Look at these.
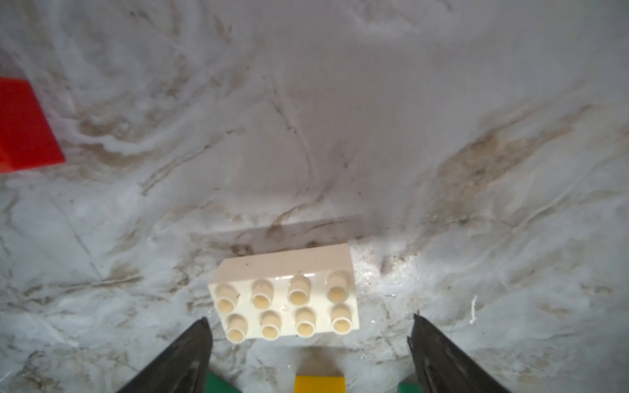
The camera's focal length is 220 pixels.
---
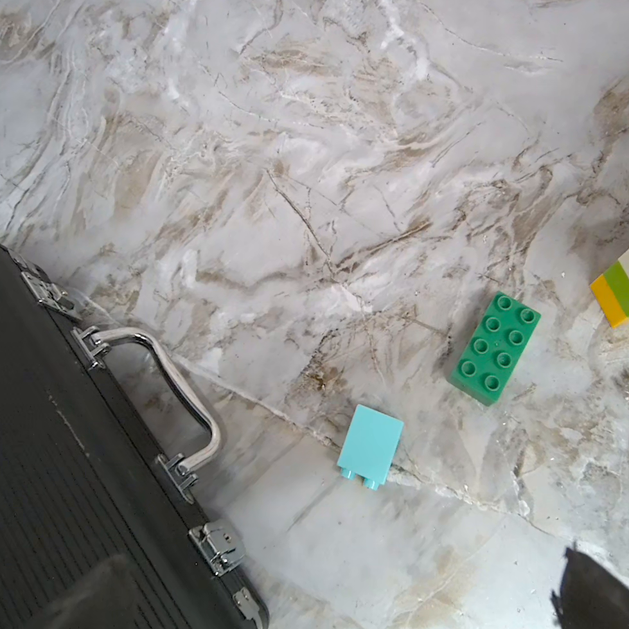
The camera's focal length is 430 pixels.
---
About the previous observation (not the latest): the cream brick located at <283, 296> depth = 0.096m.
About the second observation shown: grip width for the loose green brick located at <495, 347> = 0.032m.
